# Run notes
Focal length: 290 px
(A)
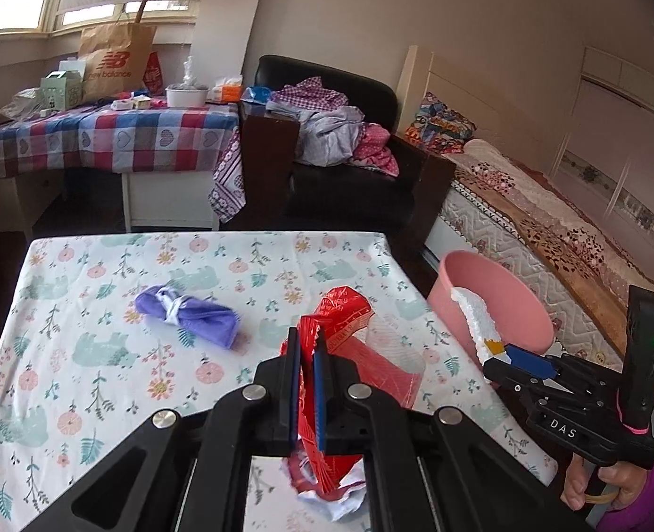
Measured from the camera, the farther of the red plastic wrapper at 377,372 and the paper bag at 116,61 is the paper bag.
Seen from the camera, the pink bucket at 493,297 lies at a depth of 478 millimeters.
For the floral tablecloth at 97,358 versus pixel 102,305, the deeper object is pixel 102,305.
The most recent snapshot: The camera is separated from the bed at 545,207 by 1040 millimeters.
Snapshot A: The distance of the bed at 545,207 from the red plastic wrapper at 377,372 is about 1366 millimeters.
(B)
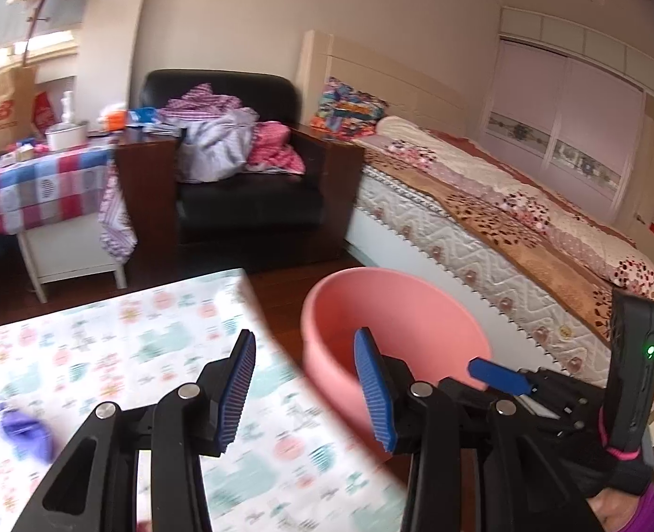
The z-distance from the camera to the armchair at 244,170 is 1034 millimeters.
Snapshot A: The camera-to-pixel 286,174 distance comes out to 945 millimeters.
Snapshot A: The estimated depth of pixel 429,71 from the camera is 1399 millimeters.
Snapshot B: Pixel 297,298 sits 1104 millimeters from the camera.
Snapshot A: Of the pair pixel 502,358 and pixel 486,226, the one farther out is pixel 486,226.
